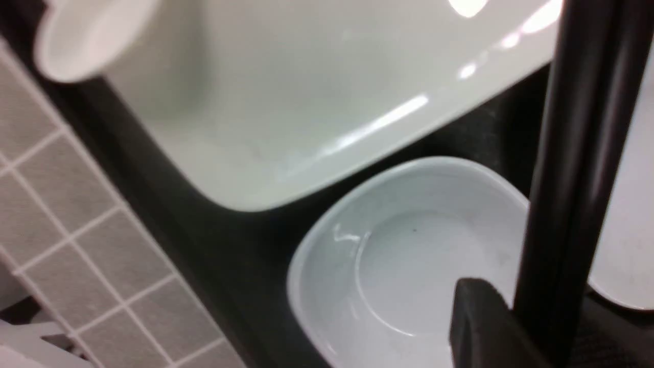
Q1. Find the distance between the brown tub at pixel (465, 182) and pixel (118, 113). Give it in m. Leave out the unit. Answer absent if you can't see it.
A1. absent

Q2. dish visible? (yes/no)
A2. yes

